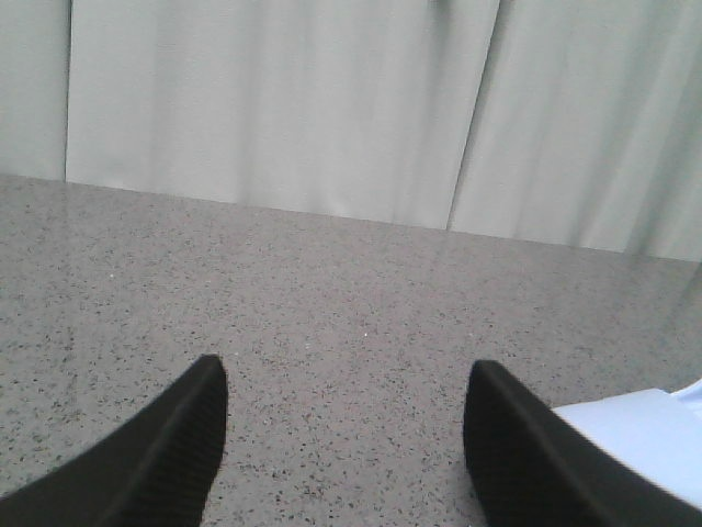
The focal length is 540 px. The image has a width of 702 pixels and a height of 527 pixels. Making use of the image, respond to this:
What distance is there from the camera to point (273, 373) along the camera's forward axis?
354 millimetres

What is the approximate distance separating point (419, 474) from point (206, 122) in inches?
16.54

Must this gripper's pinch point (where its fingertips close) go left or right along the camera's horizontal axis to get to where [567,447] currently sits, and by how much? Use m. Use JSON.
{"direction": "right", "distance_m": 0.033}

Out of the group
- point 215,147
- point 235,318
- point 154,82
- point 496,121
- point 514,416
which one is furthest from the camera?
point 496,121

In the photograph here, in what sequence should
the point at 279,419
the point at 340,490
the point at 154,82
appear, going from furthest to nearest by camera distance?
the point at 154,82
the point at 279,419
the point at 340,490

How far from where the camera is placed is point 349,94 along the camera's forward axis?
593 mm

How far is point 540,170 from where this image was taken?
0.687 m

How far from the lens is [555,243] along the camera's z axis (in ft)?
2.382

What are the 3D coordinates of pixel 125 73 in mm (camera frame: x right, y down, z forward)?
(-222, -166, 536)

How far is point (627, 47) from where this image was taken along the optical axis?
640 mm

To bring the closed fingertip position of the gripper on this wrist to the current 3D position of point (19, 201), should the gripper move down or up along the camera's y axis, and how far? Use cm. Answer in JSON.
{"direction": "up", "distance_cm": 7.1}

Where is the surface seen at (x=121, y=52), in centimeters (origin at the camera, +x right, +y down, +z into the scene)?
(-22.3, -18.3, 52.7)

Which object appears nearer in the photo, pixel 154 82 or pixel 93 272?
pixel 93 272

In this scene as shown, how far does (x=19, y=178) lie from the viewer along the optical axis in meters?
0.556

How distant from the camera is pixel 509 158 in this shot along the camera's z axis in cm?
65.2

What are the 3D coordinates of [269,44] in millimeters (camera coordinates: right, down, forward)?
(-87, -207, 570)

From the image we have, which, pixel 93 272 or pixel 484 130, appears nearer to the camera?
pixel 93 272

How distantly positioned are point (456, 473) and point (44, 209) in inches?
16.80

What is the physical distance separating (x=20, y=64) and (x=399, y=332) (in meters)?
0.438

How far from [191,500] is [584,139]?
0.692 meters

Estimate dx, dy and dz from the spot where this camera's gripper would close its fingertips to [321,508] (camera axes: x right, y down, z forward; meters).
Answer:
(-0.014, 0.098, 0.151)

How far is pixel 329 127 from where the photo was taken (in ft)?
1.996

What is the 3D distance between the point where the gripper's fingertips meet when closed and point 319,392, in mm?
240

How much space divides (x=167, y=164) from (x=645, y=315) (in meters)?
0.525

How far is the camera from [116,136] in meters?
0.563

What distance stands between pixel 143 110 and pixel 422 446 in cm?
42.8
